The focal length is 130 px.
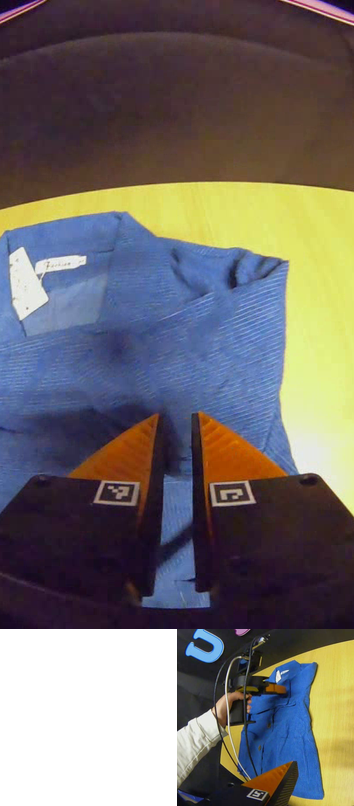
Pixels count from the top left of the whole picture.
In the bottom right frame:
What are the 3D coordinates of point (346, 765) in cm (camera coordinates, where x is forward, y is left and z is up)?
(23.4, -18.5, -14.3)

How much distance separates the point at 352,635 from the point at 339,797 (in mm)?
687

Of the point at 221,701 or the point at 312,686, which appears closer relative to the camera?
the point at 221,701

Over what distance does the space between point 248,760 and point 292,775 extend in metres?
0.465

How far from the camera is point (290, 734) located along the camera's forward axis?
15.80 inches

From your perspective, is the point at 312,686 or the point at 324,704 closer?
the point at 324,704

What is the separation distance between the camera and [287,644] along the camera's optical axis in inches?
20.20

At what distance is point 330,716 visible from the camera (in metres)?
0.320

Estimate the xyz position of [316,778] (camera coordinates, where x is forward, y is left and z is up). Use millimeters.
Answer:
(280, -121, -192)

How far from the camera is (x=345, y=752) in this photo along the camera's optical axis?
0.248 meters

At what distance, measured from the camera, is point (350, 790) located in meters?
0.200

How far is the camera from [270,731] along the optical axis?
48.8cm

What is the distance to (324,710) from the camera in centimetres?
34.3

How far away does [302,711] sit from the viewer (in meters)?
0.384

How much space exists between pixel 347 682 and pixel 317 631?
0.310 metres

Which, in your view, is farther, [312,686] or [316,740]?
[312,686]

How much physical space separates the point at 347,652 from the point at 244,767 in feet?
2.433
